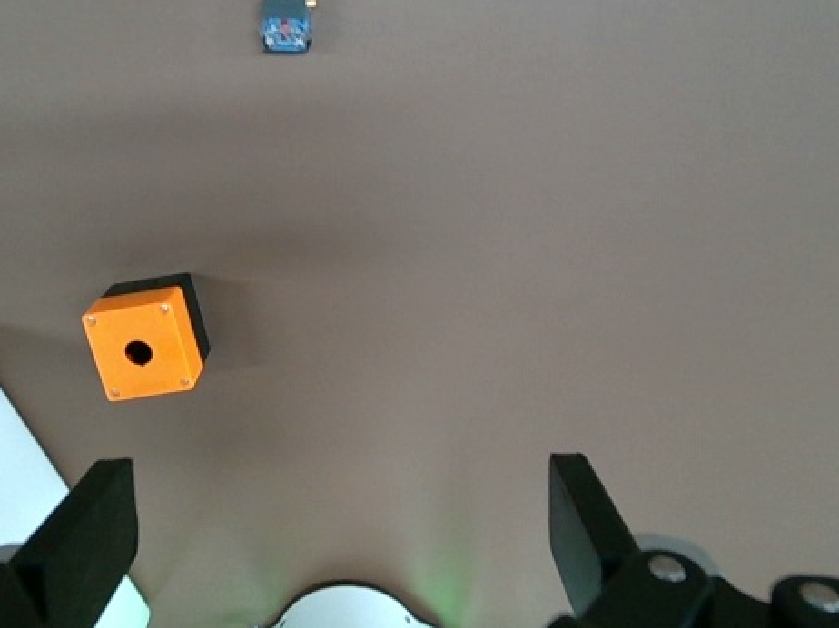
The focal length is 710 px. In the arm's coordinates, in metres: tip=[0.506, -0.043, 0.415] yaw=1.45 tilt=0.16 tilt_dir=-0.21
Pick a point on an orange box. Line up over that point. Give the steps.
Orange box: pixel (144, 325)
Going straight down, the gripper lands at: (377, 143)
Offset right in the picture: about -0.183 m
Offset up in the picture: about -0.130 m
Picture right, in the arm's axes = (cos(yaw), sin(yaw)) = (cos(1.45), sin(1.45)) = (0.121, 0.993)
Picture up, in the arm's axes = (-sin(yaw), cos(yaw)) = (-0.993, 0.121)
Move = offset right * picture right + offset up * picture up = -0.183 * (0.121, 0.993) + (-0.130) * (-0.993, 0.121) = (0.107, -0.197) m
Target = tip + move = (0.506, -0.043) + (0.107, -0.197) = (0.613, -0.240) m
Distance to move = sqrt(0.107^2 + (-0.197)^2) = 0.224 m
Already lined up (within 0.02 m)? 0.224 >= 0.02, so no
